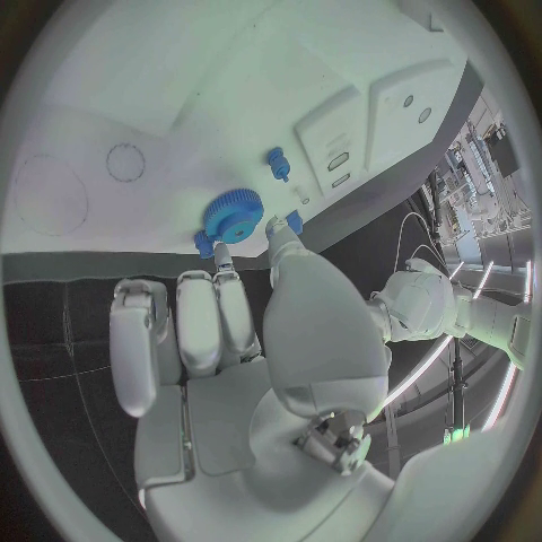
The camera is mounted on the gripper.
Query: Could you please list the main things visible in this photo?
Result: I can see blue gears, a pale tabletop with white panels, and a white robotic hand.
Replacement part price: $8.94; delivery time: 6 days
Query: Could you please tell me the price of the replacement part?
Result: The replacement part costs $8.94.
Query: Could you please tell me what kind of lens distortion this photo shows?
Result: Wide-angle, fisheye-like distortion
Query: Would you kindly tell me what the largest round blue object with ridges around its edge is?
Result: A blue gear
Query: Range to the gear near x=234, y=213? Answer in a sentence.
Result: The gear near x=234, y=213 sits 0.128 m from the camera.
